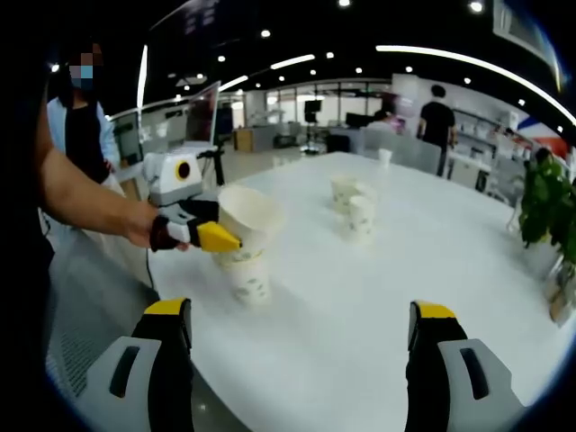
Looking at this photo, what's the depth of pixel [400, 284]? About 26.9 centimetres.
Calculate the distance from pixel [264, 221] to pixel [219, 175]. About 71.6 centimetres.
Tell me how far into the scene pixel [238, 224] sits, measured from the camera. About 17.1 centimetres.
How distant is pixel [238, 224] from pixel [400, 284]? About 26.5 centimetres.
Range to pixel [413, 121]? About 236.4 centimetres.
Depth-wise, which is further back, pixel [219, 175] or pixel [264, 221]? Pixel [219, 175].
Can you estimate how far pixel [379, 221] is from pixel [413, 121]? About 299.0 centimetres.
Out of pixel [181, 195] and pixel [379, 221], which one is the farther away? Pixel [379, 221].
